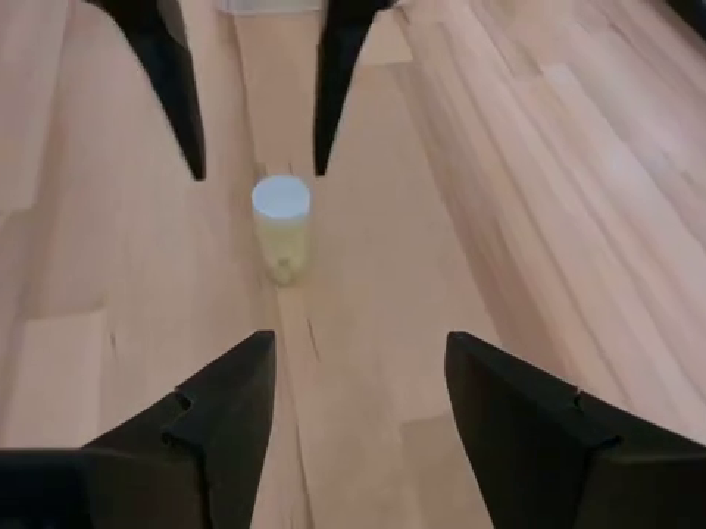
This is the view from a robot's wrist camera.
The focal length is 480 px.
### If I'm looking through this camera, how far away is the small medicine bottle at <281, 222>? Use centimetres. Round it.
22 cm

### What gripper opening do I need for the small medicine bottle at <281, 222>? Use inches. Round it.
1 in

